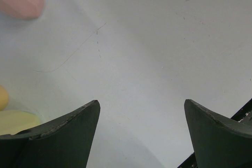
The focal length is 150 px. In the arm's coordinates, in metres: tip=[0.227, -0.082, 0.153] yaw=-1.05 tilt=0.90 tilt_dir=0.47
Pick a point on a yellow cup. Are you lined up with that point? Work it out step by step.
Yellow cup: at (11, 120)
Spot straight below the gripper: (138, 96)
Offset right in the image ~ -0.184 m
Offset up in the image ~ -0.029 m
Image right, in the arm's axes = (cos(yaw), sin(yaw)) = (cos(-1.05), sin(-1.05)) = (0.498, -0.867)
Image up, in the arm's axes = (-sin(yaw), cos(yaw)) = (0.867, 0.498)
Move = offset right * image right + offset up * image up = -0.184 * (0.498, -0.867) + (-0.029) * (0.867, 0.498) = (-0.117, 0.145) m
New position = tip + move = (0.227, -0.082) + (-0.117, 0.145) = (0.110, 0.063) m
Length of the move = sqrt((-0.117)**2 + 0.145**2) = 0.186 m
Lined up (within 0.02 m)? 0.186 >= 0.02, so no
